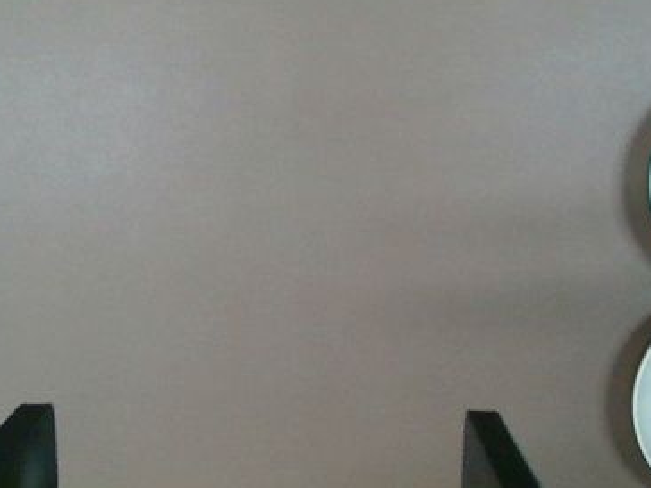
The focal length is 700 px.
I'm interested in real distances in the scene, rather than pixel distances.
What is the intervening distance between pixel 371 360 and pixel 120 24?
371mm

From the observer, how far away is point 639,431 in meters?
0.631

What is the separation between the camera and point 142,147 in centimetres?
60.0

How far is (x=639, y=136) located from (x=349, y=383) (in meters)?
0.341

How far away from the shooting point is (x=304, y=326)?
24.67 inches

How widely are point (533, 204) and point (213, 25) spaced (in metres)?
0.325

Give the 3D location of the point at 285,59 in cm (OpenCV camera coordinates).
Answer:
(-3.5, -16.2, 59.7)

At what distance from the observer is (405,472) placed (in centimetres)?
64.8

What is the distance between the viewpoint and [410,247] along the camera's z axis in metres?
0.623

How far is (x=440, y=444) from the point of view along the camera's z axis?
64.6cm

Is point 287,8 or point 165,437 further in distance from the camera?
point 165,437

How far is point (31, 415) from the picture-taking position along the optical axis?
146mm

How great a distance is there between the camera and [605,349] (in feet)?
2.114

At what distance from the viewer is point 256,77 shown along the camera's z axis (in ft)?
1.959

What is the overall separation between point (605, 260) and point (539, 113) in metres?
0.146

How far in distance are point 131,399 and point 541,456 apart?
37.4 cm

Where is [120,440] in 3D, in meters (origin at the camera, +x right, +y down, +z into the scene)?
(-0.184, 0.175, 0.630)

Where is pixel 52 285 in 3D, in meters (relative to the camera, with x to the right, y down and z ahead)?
(-0.241, 0.036, 0.610)

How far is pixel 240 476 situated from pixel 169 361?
12.2cm
